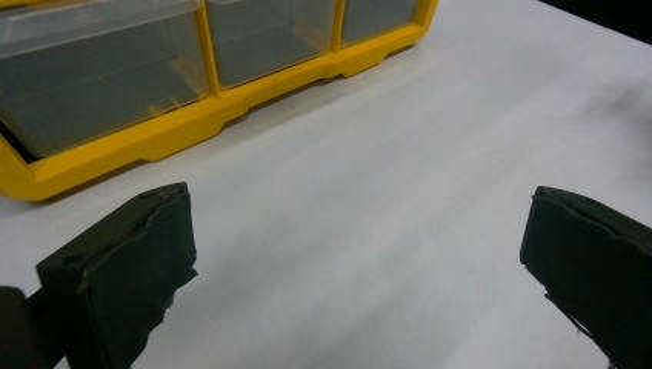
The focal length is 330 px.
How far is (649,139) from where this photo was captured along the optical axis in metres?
0.310

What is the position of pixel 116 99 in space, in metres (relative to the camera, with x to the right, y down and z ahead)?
(-0.129, -0.053, 0.203)

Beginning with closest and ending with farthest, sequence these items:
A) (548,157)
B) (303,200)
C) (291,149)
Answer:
(303,200) < (291,149) < (548,157)

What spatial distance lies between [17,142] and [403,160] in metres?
0.245

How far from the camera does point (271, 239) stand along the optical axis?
0.205 meters

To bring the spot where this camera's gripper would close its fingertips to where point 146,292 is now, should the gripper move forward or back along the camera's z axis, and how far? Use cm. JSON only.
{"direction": "back", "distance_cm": 4.6}

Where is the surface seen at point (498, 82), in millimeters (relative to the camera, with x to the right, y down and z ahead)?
(183, -109, 351)

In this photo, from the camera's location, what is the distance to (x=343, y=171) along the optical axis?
0.247 meters

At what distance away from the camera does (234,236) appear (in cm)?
20.4

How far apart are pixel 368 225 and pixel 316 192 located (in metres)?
0.042

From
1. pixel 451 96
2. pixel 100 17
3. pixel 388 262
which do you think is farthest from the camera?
pixel 451 96

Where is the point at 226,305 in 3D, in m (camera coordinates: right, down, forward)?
(-0.053, 0.064, 0.177)

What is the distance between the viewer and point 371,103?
0.304m

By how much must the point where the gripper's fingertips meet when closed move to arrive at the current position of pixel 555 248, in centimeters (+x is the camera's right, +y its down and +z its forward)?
(4.4, 0.7, -3.6)

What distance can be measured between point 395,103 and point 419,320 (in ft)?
0.642

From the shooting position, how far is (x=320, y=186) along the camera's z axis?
9.27 inches

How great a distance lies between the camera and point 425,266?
203mm

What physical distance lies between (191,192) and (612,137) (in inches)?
14.52

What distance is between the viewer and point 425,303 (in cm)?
18.9

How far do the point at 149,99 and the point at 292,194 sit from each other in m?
0.112

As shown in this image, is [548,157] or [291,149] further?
[548,157]

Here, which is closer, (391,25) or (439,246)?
(439,246)

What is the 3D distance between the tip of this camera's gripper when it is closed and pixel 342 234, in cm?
10.1

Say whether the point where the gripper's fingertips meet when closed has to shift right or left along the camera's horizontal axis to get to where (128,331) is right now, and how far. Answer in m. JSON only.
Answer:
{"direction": "left", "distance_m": 0.047}

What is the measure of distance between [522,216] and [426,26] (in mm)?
236

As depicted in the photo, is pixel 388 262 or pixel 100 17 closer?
pixel 100 17

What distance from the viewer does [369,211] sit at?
22.6 centimetres
